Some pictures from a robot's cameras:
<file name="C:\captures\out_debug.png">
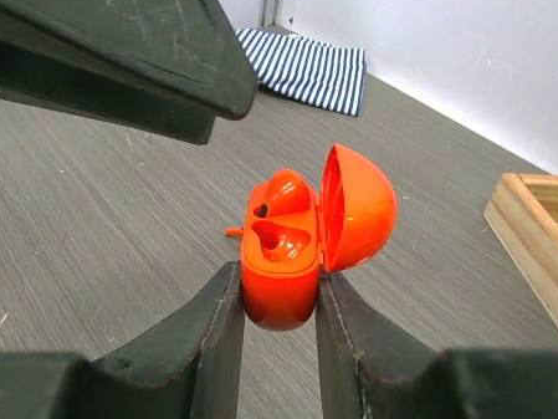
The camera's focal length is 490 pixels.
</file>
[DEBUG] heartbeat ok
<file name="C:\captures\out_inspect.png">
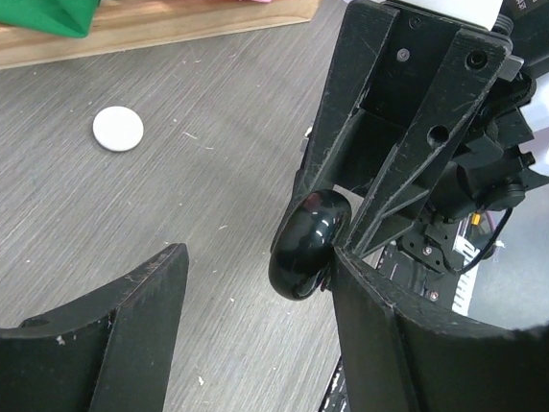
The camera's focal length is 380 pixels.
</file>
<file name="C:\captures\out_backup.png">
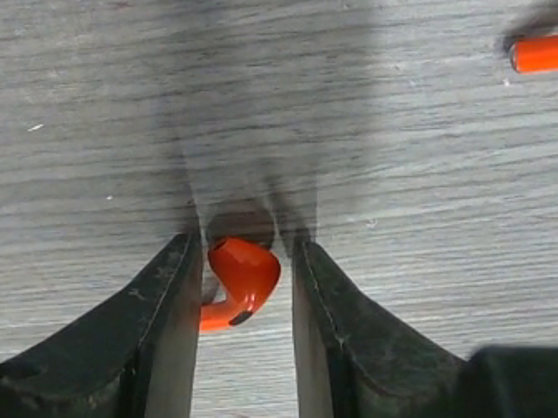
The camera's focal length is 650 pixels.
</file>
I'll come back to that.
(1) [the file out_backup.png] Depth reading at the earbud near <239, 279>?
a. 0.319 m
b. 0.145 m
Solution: b. 0.145 m
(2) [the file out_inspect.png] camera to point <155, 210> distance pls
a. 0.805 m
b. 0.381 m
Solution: b. 0.381 m
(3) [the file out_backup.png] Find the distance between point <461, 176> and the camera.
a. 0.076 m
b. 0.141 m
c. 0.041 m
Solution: b. 0.141 m
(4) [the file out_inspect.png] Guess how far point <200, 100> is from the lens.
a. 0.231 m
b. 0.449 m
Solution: b. 0.449 m
